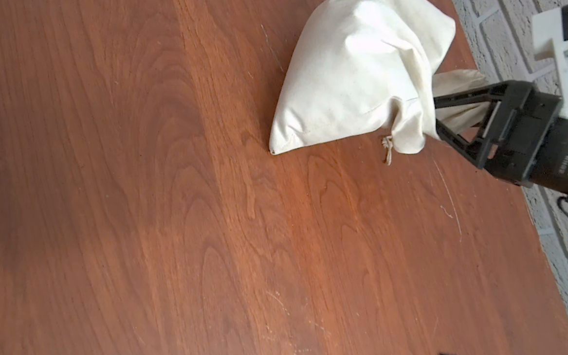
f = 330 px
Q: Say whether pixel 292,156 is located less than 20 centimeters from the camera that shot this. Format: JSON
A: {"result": false}
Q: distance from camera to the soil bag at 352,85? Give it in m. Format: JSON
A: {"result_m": 0.277}
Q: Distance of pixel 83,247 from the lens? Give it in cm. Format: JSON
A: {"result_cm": 20.9}
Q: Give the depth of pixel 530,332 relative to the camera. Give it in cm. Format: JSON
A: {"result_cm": 47.6}
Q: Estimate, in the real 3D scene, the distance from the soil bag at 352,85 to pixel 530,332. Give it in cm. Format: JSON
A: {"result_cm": 46.0}
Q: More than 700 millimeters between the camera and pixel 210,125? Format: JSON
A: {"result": false}
